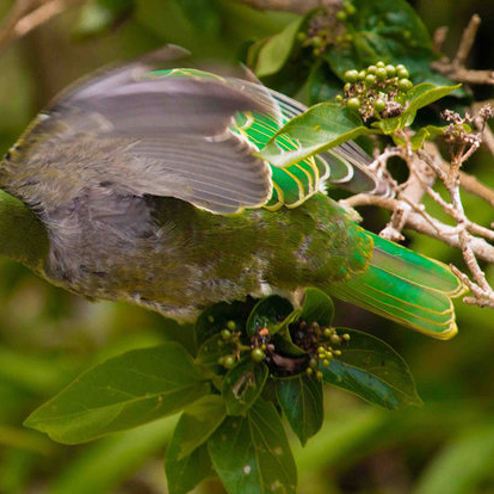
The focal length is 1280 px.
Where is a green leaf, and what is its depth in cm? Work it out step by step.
Location: (122, 395)
Opposite edges: (29, 426), (198, 366)
Size in pixels = √((198 - 29)² + (426 - 366)²) = 179 px
Actual size ≈ 6.8 cm
Depth = focal length · actual size / size in pixels = 1280 · 6.8 / 179 = 48.6 cm
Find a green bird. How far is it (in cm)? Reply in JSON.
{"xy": [176, 202], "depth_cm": 51.0}
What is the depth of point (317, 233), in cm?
51.4
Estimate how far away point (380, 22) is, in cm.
55.6
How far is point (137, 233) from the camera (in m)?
0.509
